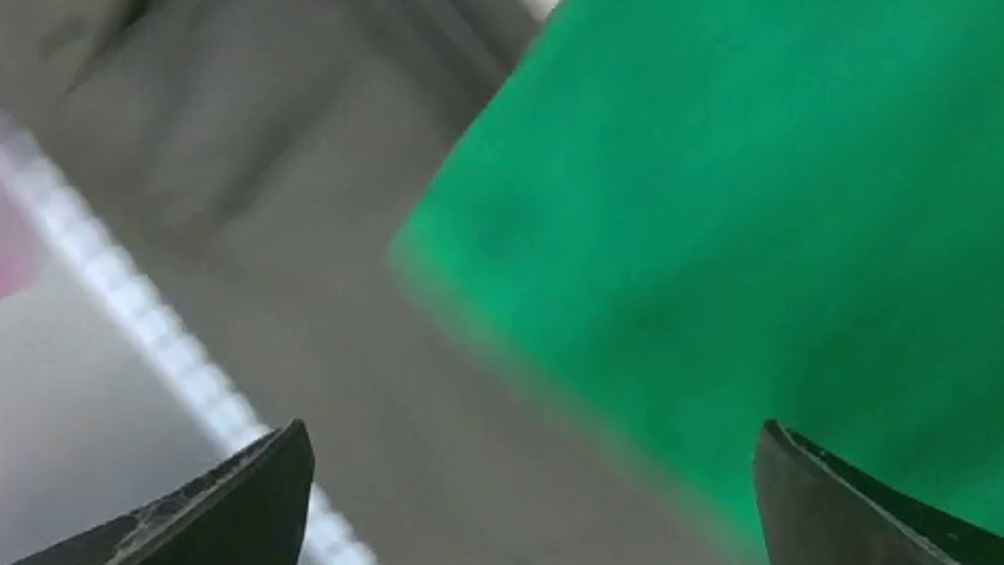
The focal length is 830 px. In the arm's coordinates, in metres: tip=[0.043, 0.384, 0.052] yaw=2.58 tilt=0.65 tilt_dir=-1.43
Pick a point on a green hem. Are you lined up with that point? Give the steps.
Green hem: at (926, 142)
Spot straight below the gripper: (613, 362)
Gap right in the image: about 0.056 m
Gap up in the image: about 0.052 m
Image right, in the arm's axes = (cos(yaw), sin(yaw)) = (cos(2.58), sin(2.58)) = (-0.846, 0.533)
Image up, in the arm's axes = (-sin(yaw), cos(yaw)) = (-0.533, -0.846)
Move = gap right * image right + gap up * image up = 0.056 * (-0.846, 0.533) + 0.052 * (-0.533, -0.846) = (-0.075, -0.014) m
New position = tip + move = (0.043, 0.384) + (-0.075, -0.014) = (-0.032, 0.370) m
Distance to move = sqrt((-0.075)^2 + (-0.014)^2) = 0.076 m
Lined up (within 0.02 m)? 0.076 >= 0.02, so no
